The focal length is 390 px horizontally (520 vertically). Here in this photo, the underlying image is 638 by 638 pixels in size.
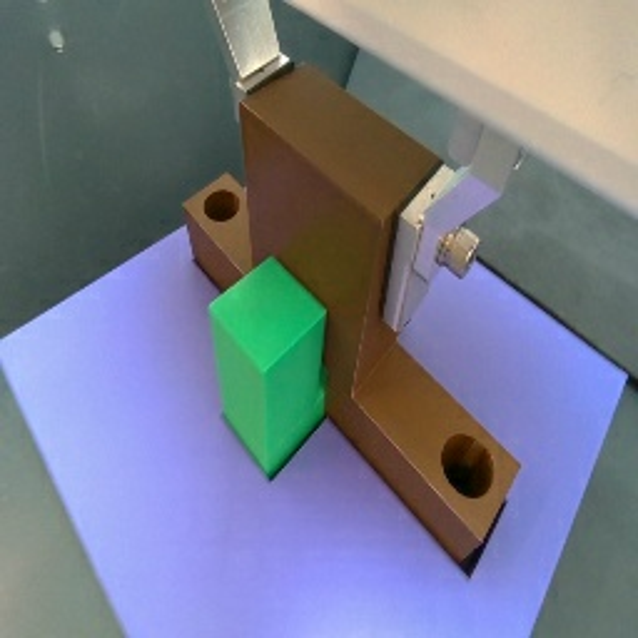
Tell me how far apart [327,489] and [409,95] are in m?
0.299

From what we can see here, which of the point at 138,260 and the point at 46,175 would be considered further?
the point at 46,175

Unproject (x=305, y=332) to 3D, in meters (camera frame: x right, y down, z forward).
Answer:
(-0.002, 0.004, 0.132)

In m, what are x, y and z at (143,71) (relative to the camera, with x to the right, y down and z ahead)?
(-0.118, -0.129, 0.269)

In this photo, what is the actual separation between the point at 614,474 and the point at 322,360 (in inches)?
8.14

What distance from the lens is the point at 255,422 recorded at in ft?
0.480

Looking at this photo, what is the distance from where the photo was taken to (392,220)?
104 millimetres

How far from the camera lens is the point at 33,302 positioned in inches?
10.15

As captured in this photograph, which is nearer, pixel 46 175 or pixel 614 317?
pixel 46 175

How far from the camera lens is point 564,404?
0.630 ft

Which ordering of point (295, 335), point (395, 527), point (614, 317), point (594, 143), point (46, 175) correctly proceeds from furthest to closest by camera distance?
point (614, 317) → point (46, 175) → point (395, 527) → point (295, 335) → point (594, 143)

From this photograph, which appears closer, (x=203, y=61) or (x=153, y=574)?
(x=153, y=574)

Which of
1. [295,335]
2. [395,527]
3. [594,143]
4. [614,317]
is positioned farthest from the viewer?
[614,317]

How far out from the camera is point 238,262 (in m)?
0.186

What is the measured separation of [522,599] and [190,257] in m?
0.200

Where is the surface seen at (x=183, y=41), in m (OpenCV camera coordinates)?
(-0.094, -0.152, 0.281)

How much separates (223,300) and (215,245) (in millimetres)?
62

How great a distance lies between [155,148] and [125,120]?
25mm

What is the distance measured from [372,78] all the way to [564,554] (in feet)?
1.084

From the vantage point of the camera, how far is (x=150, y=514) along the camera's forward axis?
0.490ft

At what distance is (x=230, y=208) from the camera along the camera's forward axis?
0.217 meters

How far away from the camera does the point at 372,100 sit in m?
0.378

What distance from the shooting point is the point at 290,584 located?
0.141 metres
